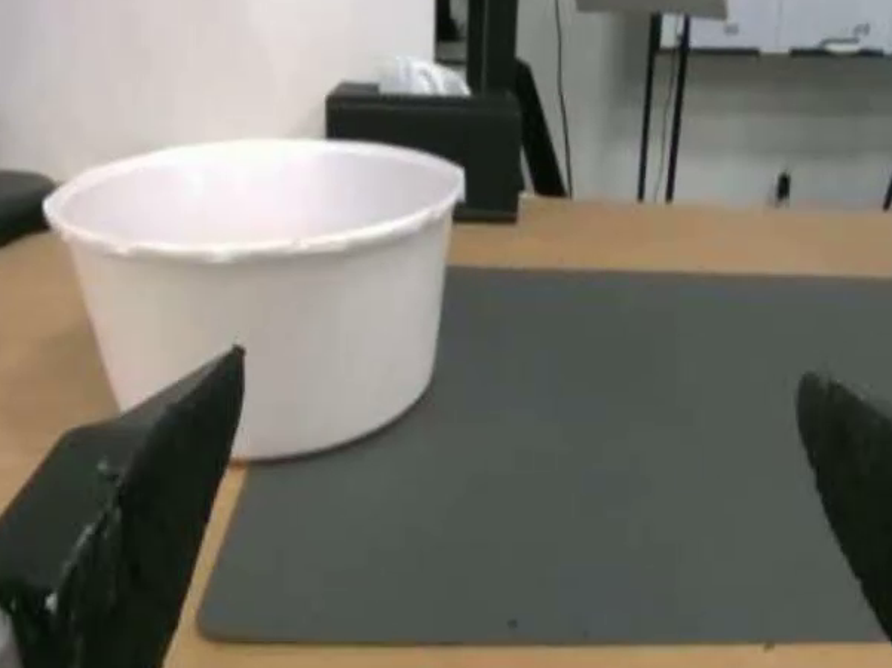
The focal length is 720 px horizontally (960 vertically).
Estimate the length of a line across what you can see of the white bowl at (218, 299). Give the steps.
Real span ≈ 17.8 cm
Opposite edges: (85, 299), (440, 299)
Span in pixels = 440 - 85 = 355 px
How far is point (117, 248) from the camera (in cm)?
31.7
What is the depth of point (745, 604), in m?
0.295
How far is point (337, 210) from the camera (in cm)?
51.7
